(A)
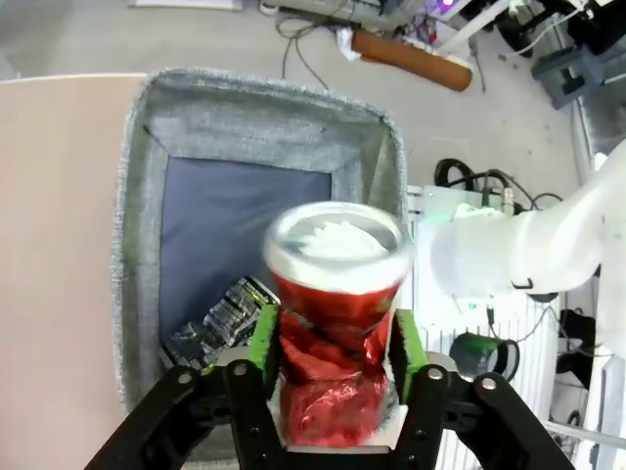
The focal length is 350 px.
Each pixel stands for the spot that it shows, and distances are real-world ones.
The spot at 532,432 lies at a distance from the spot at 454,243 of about 16 inches.
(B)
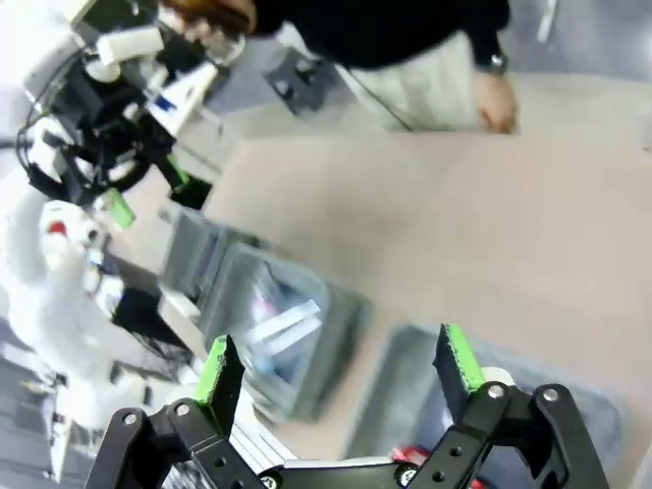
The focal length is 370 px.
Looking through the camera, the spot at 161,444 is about 4 inches away.
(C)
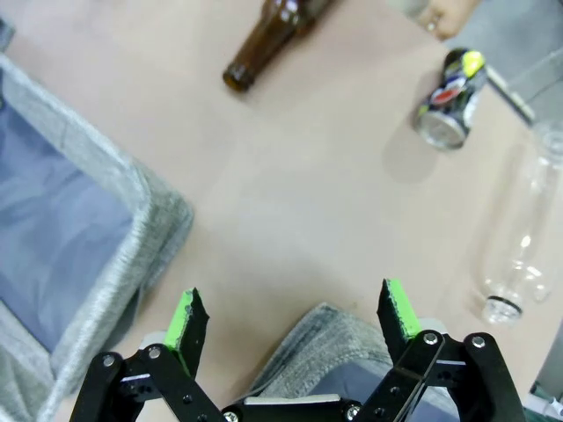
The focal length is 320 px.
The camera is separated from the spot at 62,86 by 11 inches.
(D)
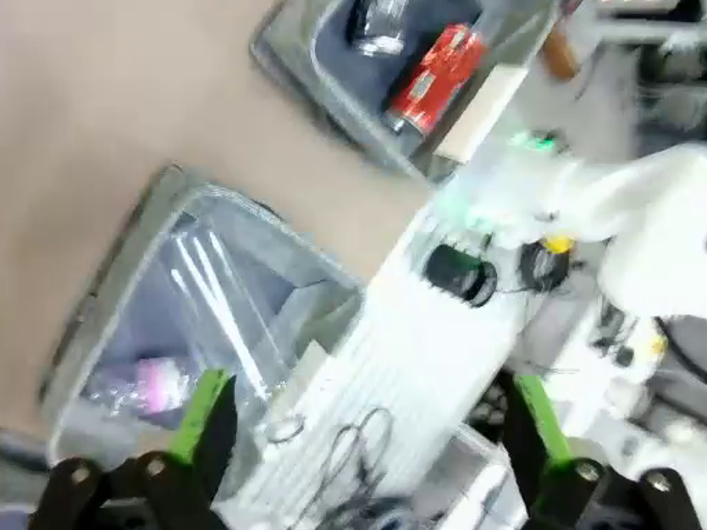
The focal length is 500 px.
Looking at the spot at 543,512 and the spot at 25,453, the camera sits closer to the spot at 543,512.
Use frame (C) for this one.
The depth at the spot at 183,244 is 10 inches.
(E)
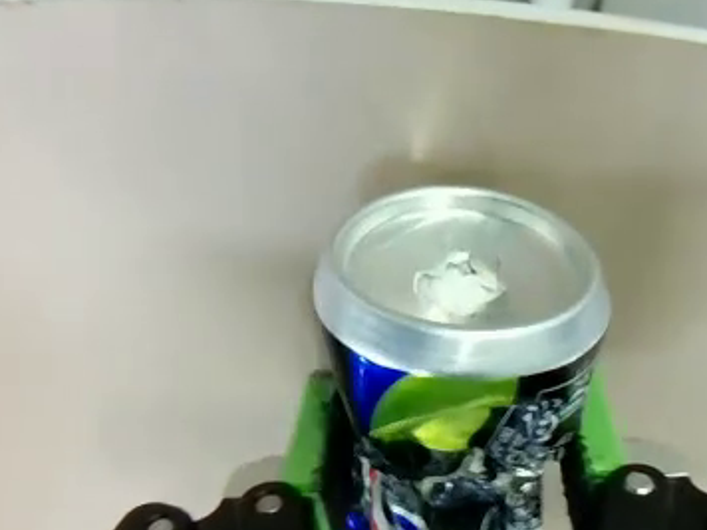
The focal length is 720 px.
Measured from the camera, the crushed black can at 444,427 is 4 inches away.
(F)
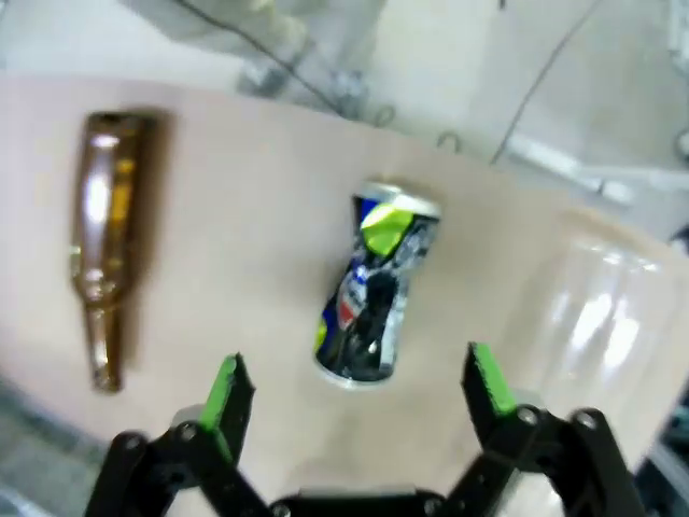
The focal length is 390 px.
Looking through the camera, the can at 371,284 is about 8 inches away.
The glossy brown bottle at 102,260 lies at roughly 10 inches from the camera.
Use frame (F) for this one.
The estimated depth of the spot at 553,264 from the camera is 9 inches.
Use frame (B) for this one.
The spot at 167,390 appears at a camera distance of 34 inches.
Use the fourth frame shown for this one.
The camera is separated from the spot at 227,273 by 19 inches.
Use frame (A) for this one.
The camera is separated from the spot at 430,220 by 20 inches.
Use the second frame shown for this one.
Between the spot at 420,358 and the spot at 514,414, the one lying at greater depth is the spot at 420,358.
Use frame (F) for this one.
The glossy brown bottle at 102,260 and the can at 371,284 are 8 inches apart.
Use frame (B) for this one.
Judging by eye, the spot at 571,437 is 3 inches from the camera.
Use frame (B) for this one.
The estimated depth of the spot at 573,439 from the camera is 3 inches.
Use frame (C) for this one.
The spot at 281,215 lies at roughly 10 inches from the camera.
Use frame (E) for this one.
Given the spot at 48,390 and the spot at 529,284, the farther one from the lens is the spot at 48,390.
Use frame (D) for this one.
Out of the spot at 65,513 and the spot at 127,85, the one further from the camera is the spot at 127,85.
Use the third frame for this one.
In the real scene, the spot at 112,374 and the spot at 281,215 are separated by 7 inches, point to point.
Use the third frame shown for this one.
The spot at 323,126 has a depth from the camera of 11 inches.
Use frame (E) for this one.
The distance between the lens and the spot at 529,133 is 5 inches.
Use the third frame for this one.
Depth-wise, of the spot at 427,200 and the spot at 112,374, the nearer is the spot at 112,374.
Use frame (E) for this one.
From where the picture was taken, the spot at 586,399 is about 5 inches away.
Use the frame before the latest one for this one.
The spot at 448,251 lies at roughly 5 inches from the camera.
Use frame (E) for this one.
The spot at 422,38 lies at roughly 5 inches from the camera.
